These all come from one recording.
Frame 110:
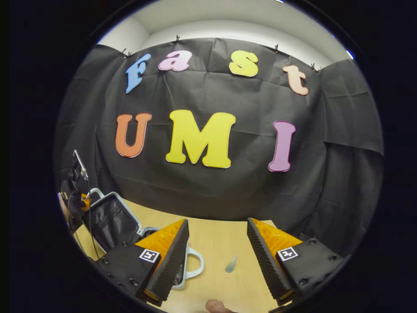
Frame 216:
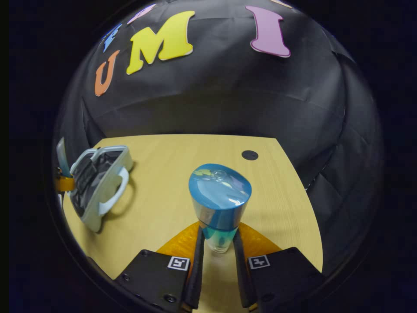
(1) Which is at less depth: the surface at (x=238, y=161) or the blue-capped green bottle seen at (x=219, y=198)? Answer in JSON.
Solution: {"answer": "blue-capped green bottle seen at (x=219, y=198)"}
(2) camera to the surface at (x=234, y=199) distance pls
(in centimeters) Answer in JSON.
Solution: {"answer_cm": 6.9}
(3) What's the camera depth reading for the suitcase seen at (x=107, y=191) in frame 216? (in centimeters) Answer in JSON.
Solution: {"answer_cm": 28.1}
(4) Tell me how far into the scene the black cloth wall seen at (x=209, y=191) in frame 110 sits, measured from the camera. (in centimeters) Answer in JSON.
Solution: {"answer_cm": 75.4}
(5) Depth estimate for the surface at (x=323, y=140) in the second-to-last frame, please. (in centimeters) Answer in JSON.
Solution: {"answer_cm": 72.3}
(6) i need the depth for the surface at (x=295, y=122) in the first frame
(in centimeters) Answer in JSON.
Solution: {"answer_cm": 68.3}
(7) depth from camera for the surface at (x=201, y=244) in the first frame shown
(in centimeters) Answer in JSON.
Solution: {"answer_cm": 53.1}
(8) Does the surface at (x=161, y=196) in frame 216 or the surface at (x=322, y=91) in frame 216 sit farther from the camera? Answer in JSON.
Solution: {"answer": "surface at (x=322, y=91) in frame 216"}
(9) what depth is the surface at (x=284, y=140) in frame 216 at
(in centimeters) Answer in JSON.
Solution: {"answer_cm": 54.8}
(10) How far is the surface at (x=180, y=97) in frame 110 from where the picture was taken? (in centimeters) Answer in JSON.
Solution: {"answer_cm": 75.0}
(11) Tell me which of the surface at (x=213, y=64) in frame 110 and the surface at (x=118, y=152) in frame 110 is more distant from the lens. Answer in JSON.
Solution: {"answer": "surface at (x=118, y=152) in frame 110"}
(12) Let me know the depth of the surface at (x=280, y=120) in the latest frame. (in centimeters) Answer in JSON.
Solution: {"answer_cm": 49.2}
